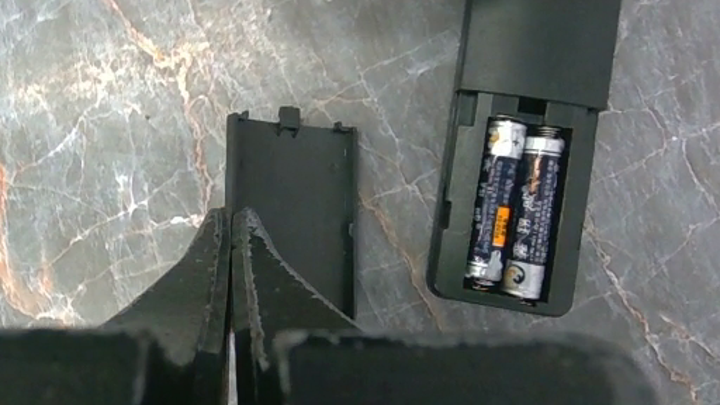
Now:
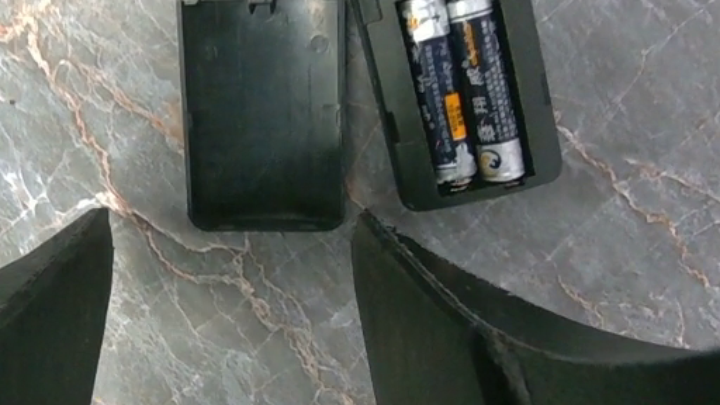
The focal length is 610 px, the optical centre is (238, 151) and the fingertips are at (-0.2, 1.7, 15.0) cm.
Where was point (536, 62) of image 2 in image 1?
[580, 209]
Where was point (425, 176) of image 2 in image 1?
[457, 265]
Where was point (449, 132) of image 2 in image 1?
[491, 237]
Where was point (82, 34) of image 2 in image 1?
[225, 79]
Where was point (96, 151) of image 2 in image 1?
[204, 178]
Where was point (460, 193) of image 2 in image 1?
[481, 292]
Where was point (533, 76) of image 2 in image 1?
[574, 220]
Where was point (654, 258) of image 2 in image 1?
out of view
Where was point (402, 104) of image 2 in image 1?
[462, 199]
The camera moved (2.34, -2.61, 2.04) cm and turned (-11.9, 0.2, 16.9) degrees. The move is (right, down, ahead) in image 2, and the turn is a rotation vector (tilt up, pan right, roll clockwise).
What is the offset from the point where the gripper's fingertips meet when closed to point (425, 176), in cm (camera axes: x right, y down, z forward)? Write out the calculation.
In image 1: (457, 265)
Lens distortion: small
With the camera's turn undone = (457, 265) rotated by (11.9, -0.2, -16.9) degrees = (458, 71)
Shift in y = 71 - 176 = -105 px
Pixels from centre = 71 - 151 = -80 px
Depth = (focal length × move down - pixels from centre × move ahead) / shift = (610 × (-2.61) - (-80) × 2.04) / (-105) = (-1592.1 - (-163.2)) / (-105) = -1428.9 / (-105) = 13.6 cm
Right of the camera = (x - centre x) × depth / focal length = (425 - 238) × 13.6 / 610 = 4.2 cm
Down from the camera = (y - centre y) × depth / focal length = (176 - 151) × 13.6 / 610 = 0.6 cm
Offset = (right, down, depth) - fingertips = (4.2, 0.6, 13.6) - (-0.2, 1.7, 15.0) = (4.4, -1.1, -1.4) cm
Between the fingers? maybe
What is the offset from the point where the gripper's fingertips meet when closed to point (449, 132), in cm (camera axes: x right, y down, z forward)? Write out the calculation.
In image 1: (491, 237)
Lens distortion: small
With the camera's turn undone = (491, 237) rotated by (11.9, -0.2, -16.9) degrees = (485, 34)
Shift in y = 34 - 132 = -98 px
Pixels from centre = 34 - 151 = -117 px
Depth = (focal length × move down - pixels from centre × move ahead) / shift = (610 × (-2.61) - (-117) × 2.04) / (-98) = (-1592.1 - (-238.68)) / (-98) = -1353.42 / (-98) = 13.8 cm
Right of the camera = (x - centre x) × depth / focal length = (449 - 238) × 13.8 / 610 = 4.8 cm
Down from the camera = (y - centre y) × depth / focal length = (132 - 151) × 13.8 / 610 = -0.4 cm
Offset = (right, down, depth) - fingertips = (4.8, -0.4, 13.8) - (-0.2, 1.7, 15.0) = (5.0, -2.1, -1.2) cm
Between the fingers? no
